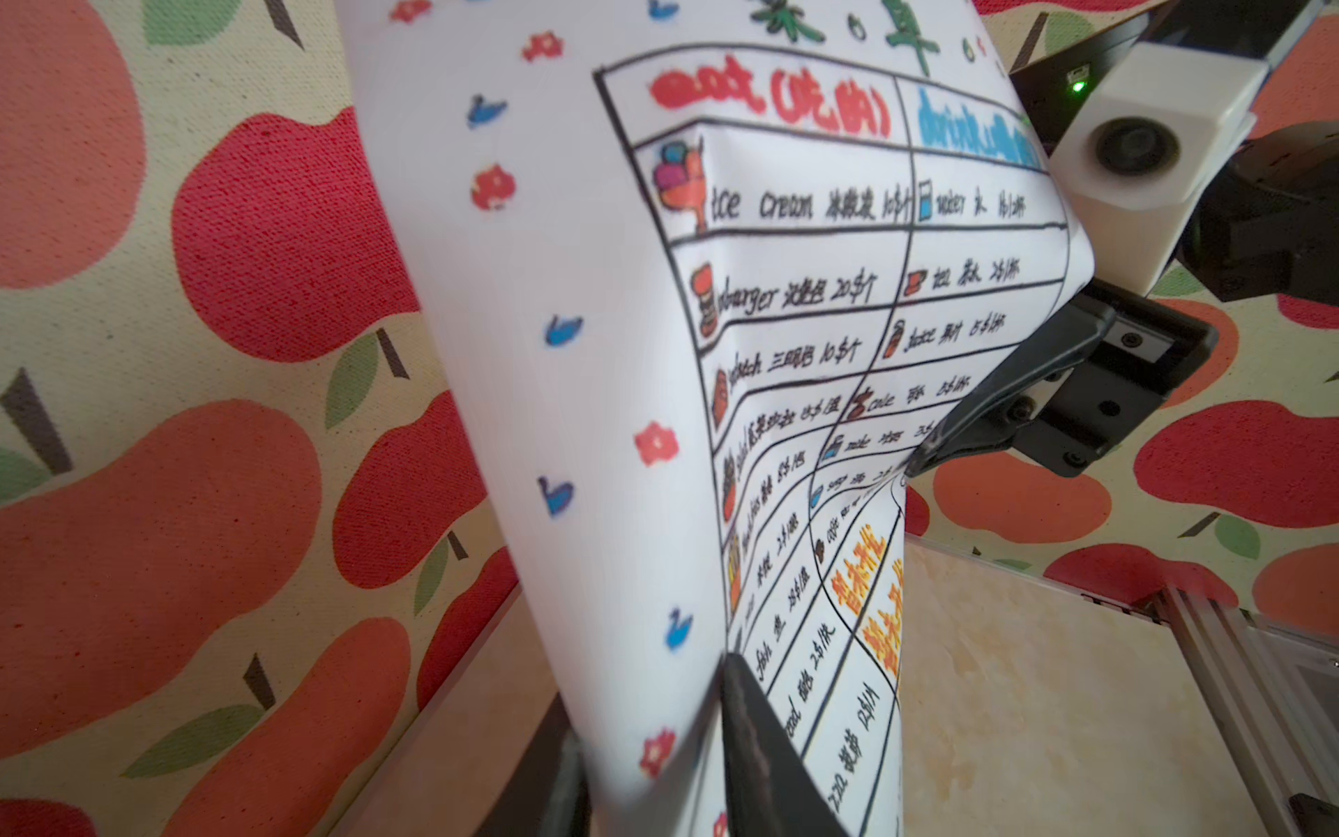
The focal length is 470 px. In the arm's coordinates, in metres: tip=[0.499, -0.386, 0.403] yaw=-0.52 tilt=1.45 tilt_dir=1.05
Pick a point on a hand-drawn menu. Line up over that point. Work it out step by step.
Hand-drawn menu: pixel (726, 362)
Spot straight below the gripper: (661, 675)
Offset right in the picture ≈ 0.011 m
Offset up in the picture ≈ 0.019 m
Picture right, in the arm's axes = (cos(yaw), sin(yaw)) = (cos(-0.52), sin(-0.52)) = (0.868, -0.497)
Picture up, in the arm's axes = (-sin(yaw), cos(yaw)) = (0.497, 0.868)
Move = offset right · picture right + offset up · picture up = 0.011 · (0.868, -0.497) + 0.019 · (0.497, 0.868) = (0.019, 0.011) m
Goal = tip + move = (0.499, -0.386) + (0.019, 0.011) = (0.518, -0.375) m
Length of the move = √(0.019² + 0.011²) = 0.022 m
Already lined up (within 0.02 m)? 0.022 ≥ 0.02, so no
